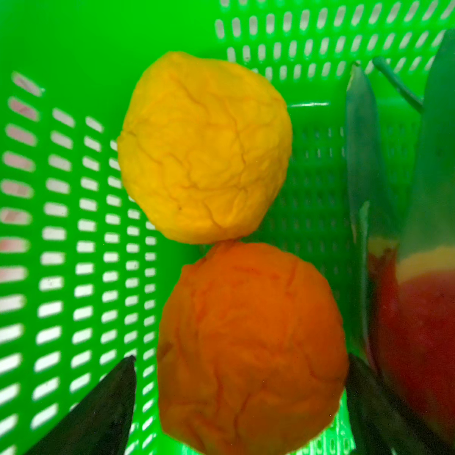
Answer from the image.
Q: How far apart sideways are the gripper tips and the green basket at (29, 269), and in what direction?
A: Left by 5.9 cm
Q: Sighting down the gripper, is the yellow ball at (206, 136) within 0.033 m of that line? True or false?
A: False
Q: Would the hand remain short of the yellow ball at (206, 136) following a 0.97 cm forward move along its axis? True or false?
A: True
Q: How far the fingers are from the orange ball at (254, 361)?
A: 2.6 cm
